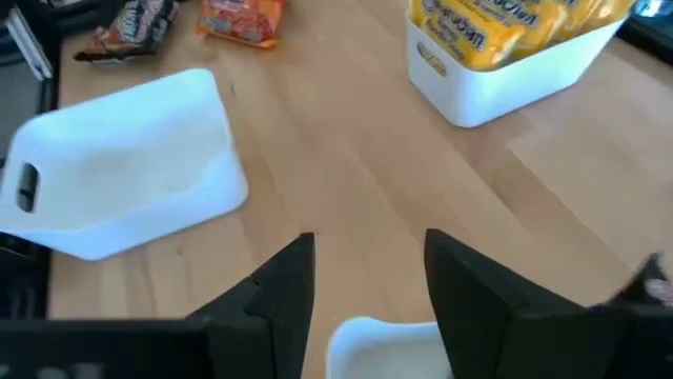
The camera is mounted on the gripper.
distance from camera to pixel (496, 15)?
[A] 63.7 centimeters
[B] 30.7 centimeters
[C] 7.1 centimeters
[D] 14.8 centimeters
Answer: B
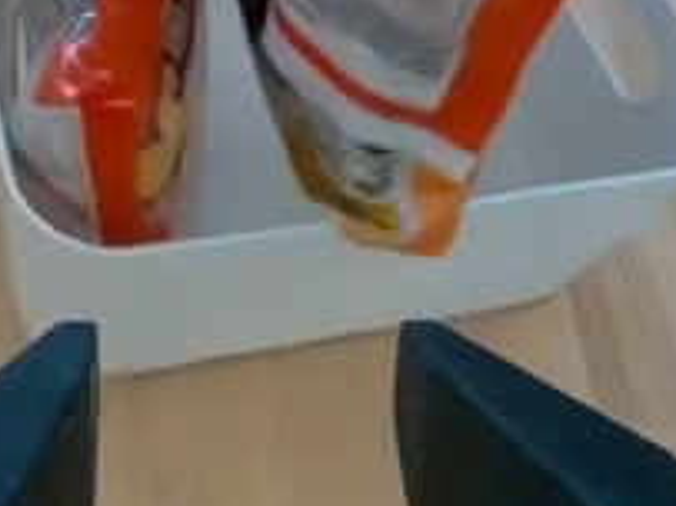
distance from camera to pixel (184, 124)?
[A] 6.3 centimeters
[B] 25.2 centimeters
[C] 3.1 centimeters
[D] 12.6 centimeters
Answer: B
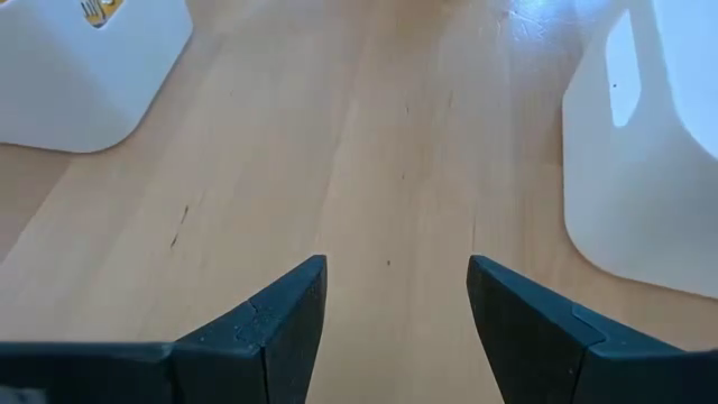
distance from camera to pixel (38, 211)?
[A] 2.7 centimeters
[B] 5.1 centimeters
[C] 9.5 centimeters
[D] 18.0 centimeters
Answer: D
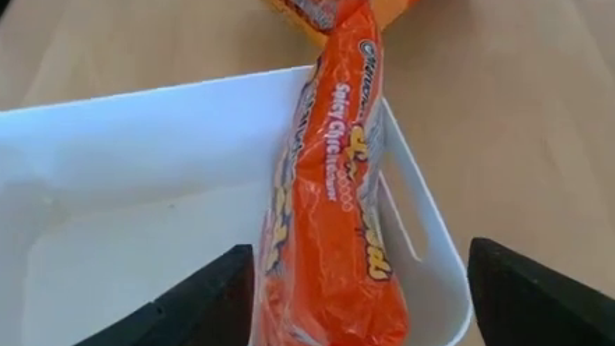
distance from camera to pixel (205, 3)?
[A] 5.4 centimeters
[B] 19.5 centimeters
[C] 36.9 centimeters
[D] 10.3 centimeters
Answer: C
